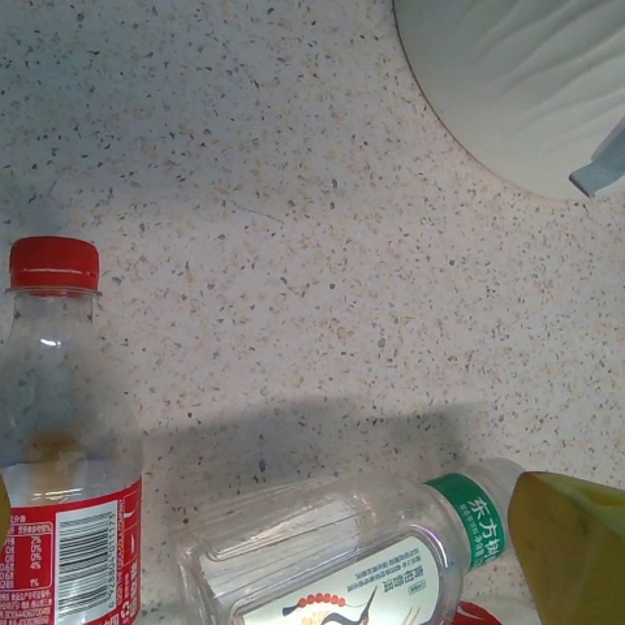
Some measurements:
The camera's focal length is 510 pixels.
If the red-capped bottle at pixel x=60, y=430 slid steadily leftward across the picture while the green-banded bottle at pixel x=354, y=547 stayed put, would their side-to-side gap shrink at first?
no

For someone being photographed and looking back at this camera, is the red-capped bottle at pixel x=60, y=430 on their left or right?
right

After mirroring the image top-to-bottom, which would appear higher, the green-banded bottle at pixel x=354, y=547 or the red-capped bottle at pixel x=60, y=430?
the green-banded bottle

